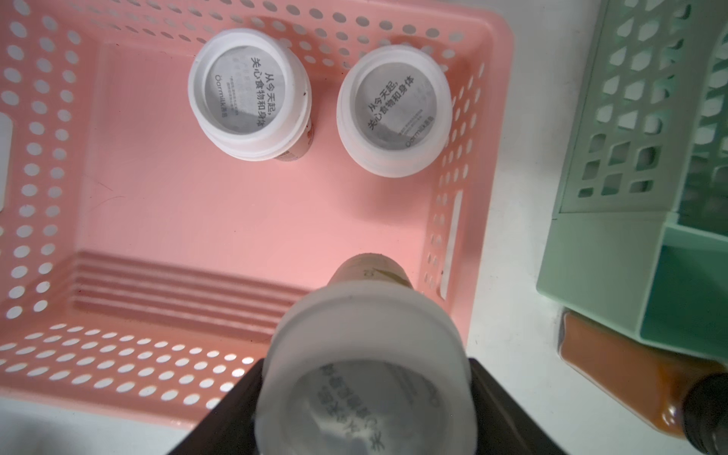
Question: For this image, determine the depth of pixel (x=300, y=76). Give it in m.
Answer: 0.154 metres.

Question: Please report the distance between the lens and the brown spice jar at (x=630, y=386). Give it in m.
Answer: Somewhere near 0.165 metres.

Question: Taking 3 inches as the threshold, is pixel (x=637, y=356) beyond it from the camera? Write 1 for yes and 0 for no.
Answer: 1

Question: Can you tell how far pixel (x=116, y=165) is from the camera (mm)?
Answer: That's 228 millimetres.

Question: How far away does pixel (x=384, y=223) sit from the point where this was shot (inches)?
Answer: It's roughly 9.0 inches from the lens.

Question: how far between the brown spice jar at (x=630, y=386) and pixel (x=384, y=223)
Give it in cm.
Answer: Close to 19.5 centimetres.

